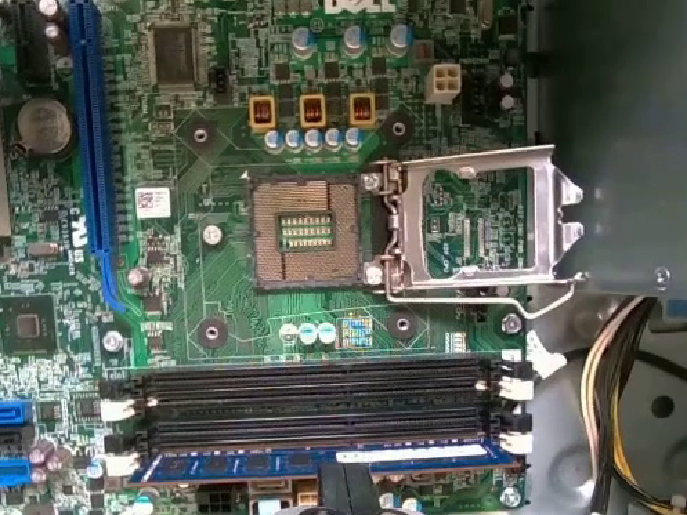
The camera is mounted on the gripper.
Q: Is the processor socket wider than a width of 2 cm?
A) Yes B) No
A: A
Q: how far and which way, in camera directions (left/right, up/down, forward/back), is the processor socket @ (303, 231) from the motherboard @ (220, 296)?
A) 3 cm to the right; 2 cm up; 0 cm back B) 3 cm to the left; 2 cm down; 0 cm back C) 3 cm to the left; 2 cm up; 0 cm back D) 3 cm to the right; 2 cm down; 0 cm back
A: A
